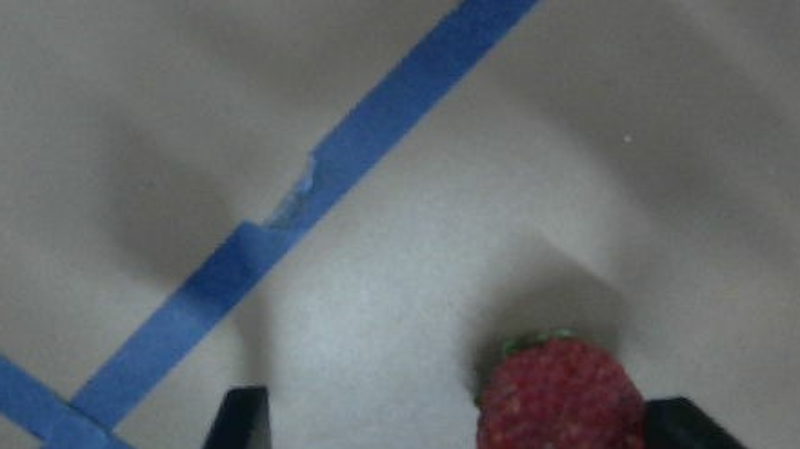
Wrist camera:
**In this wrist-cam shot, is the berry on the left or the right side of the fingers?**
Right

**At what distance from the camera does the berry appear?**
6 inches

